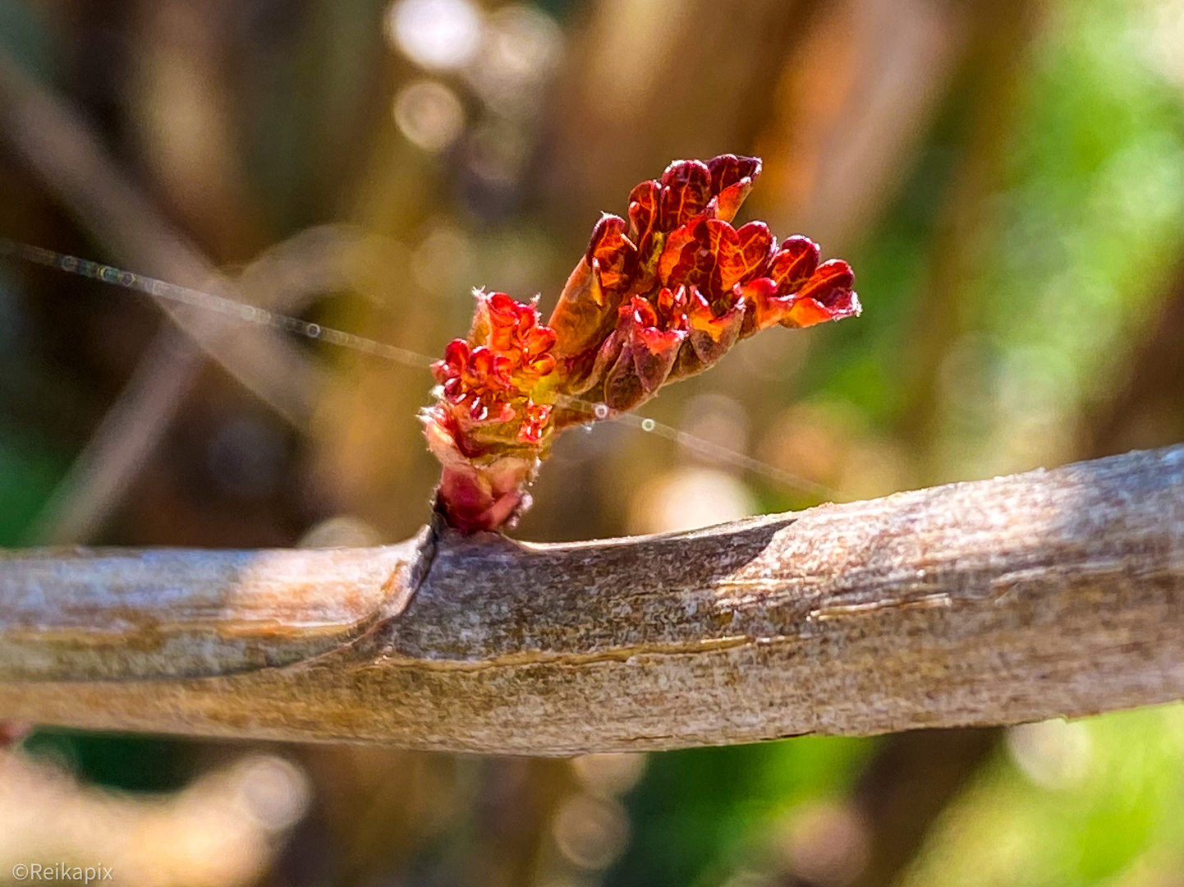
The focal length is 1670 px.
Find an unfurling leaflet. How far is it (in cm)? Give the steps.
Position in the image: (618, 332)
Opposite edges: (437, 456), (768, 229)
Apparent span = √((768 - 437)² + (456 - 229)²) = 401 px
Actual span ≈ 1.7 cm
Depth = focal length × actual span / apparent span = 1670 × 1.7 / 401 = 7.1 cm
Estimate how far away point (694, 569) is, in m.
0.069
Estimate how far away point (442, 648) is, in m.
0.071
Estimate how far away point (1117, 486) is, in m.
0.065
